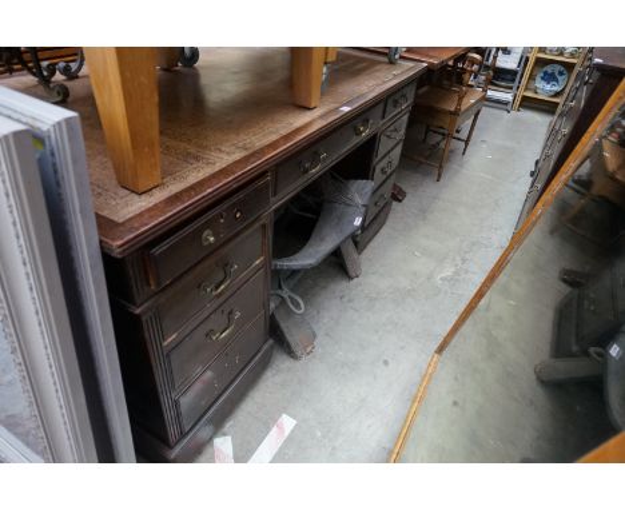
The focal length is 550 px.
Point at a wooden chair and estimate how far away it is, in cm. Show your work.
Pixel: (452, 103)
Edges: (424, 162), (476, 54)
Size in pixels = sqrt((476 - 424)^2 + (162 - 54)^2) = 120 px
Real size: about 72.5 cm
Depth = focal length * real size / size in pixels = 550 * 72.5 / 120 = 332.3 cm
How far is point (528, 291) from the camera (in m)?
1.661
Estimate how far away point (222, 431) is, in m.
1.859
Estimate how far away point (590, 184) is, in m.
1.648
